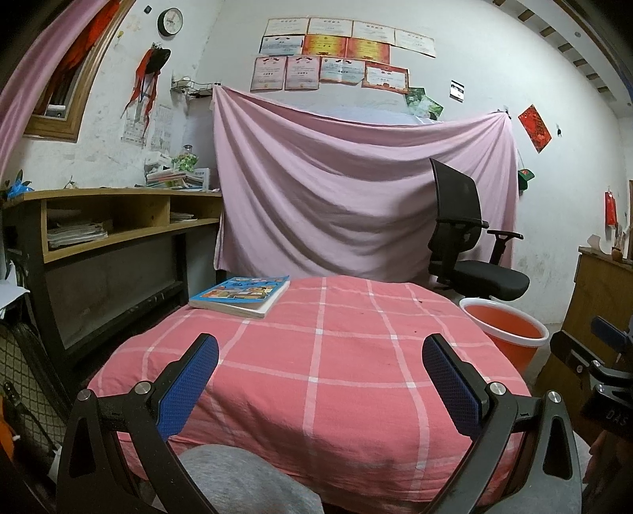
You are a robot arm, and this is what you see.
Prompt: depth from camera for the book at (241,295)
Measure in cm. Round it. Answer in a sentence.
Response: Looking through the camera, the book at (241,295) is about 40 centimeters away.

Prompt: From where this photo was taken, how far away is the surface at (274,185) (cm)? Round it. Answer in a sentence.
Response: The camera sees the surface at (274,185) at a depth of 117 centimeters.

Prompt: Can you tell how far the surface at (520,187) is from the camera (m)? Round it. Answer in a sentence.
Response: The camera sees the surface at (520,187) at a depth of 1.14 meters.

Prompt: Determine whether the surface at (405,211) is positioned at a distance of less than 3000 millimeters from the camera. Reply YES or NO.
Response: YES

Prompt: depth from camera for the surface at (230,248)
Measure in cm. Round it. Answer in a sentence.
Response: Measured from the camera, the surface at (230,248) is 121 centimeters away.

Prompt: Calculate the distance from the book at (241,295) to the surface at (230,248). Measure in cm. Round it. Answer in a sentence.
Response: The direct distance between the book at (241,295) and the surface at (230,248) works out to 88 centimeters.

